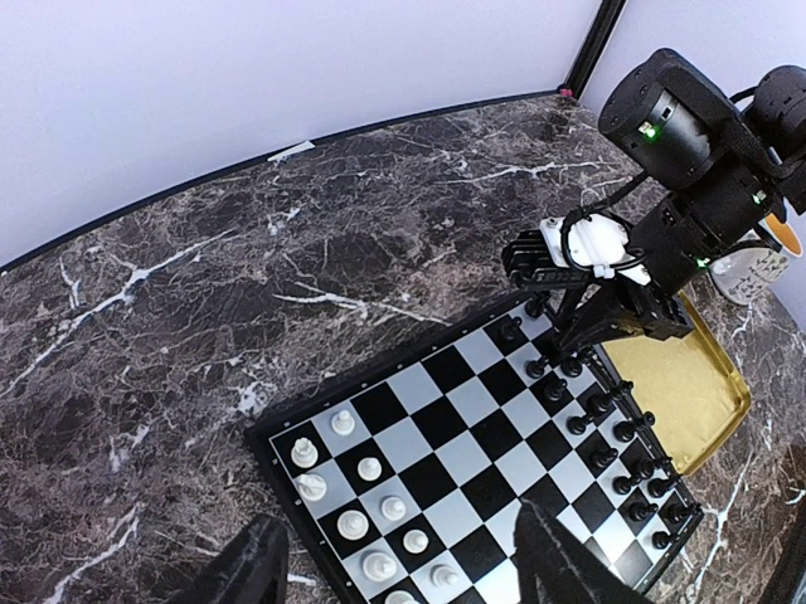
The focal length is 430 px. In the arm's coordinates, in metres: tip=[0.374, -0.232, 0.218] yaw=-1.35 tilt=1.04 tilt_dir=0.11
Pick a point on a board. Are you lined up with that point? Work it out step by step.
Board: at (466, 434)
Where the gripper would land if lowered straight down: (348, 554)
Error right in the image ≈ 0.083 m
Error up in the image ≈ 0.087 m
Image right, in the arm's axes = (cos(yaw), sin(yaw)) = (cos(-1.35), sin(-1.35)) = (0.219, -0.976)
Image up, in the arm's axes = (-sin(yaw), cos(yaw)) = (0.976, 0.219)
Move = error right × image right + error up × image up = 0.083 × (0.219, -0.976) + 0.087 × (0.976, 0.219) = (0.103, -0.062) m
New position = tip + move = (0.374, -0.232) + (0.103, -0.062) = (0.477, -0.294) m
Distance to move = √(0.103² + (-0.062)²) = 0.120 m
Lined up (within 0.02 m)? 0.120 ≥ 0.02, so no
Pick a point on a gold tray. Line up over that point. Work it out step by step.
Gold tray: at (686, 378)
Where the gripper would land if lowered straight down: (348, 554)
Error right in the image ≈ 0.347 m
Error up in the image ≈ 0.144 m
Image right, in the arm's axes = (cos(yaw), sin(yaw)) = (cos(-1.35), sin(-1.35)) = (0.219, -0.976)
Image up, in the arm's axes = (-sin(yaw), cos(yaw)) = (0.976, 0.219)
Move = error right × image right + error up × image up = 0.347 × (0.219, -0.976) + 0.144 × (0.976, 0.219) = (0.217, -0.307) m
New position = tip + move = (0.374, -0.232) + (0.217, -0.307) = (0.591, -0.539) m
Distance to move = √(0.217² + (-0.307)²) = 0.376 m
Lined up before moving (within 0.02 m)? 0.376 ≥ 0.02, so no
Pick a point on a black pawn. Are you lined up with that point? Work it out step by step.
Black pawn: at (625, 430)
Where the gripper would land if lowered straight down: (348, 554)
Error right in the image ≈ 0.223 m
Error up in the image ≈ 0.084 m
Image right, in the arm's axes = (cos(yaw), sin(yaw)) = (cos(-1.35), sin(-1.35)) = (0.219, -0.976)
Image up, in the arm's axes = (-sin(yaw), cos(yaw)) = (0.976, 0.219)
Move = error right × image right + error up × image up = 0.223 × (0.219, -0.976) + 0.084 × (0.976, 0.219) = (0.131, -0.199) m
New position = tip + move = (0.374, -0.232) + (0.131, -0.199) = (0.505, -0.431) m
Distance to move = √(0.131² + (-0.199)²) = 0.238 m
Lined up (within 0.02 m)? 0.238 ≥ 0.02, so no
